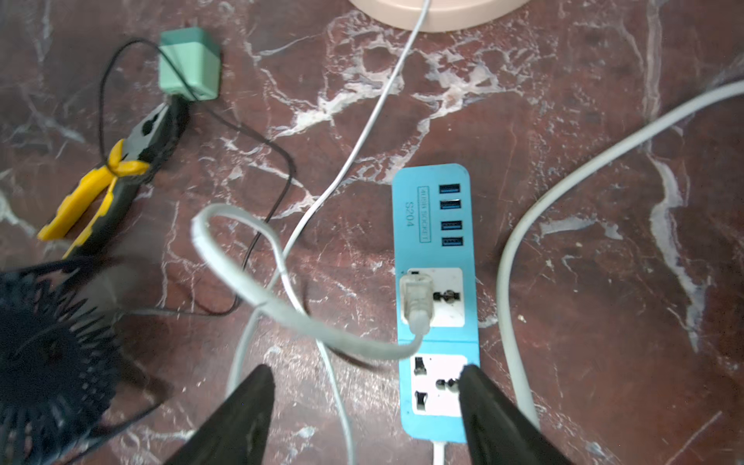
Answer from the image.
Operator: How far left or right of the fingertips is the power strip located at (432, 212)? (in mm)
Robot: 42 millimetres right or so.
Operator: how far left right up down to get on the pale-green plug adapter
(in mm)
Robot: 146 millimetres left and 116 millimetres up.
Operator: Tool tip moves 300 millimetres along its heading. Still short of the pale-green plug adapter afterwards? True or false?
Robot: False.
